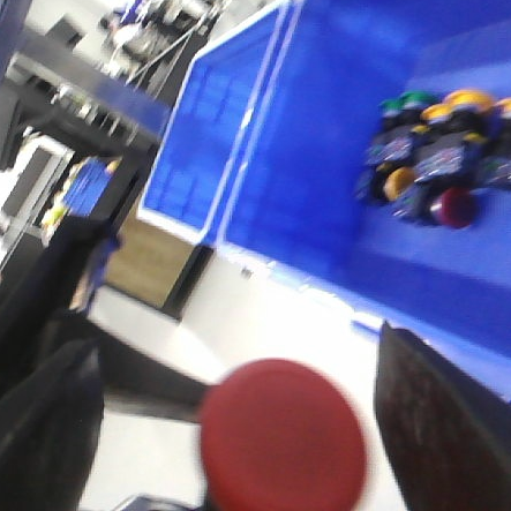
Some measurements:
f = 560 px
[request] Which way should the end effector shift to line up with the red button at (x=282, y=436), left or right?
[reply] It's right for the red button at (x=282, y=436).
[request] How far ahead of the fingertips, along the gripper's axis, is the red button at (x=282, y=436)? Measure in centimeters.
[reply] Roughly 0.6cm.
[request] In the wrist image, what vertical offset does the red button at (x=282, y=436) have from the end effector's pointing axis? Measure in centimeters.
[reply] It's 2.1cm down.
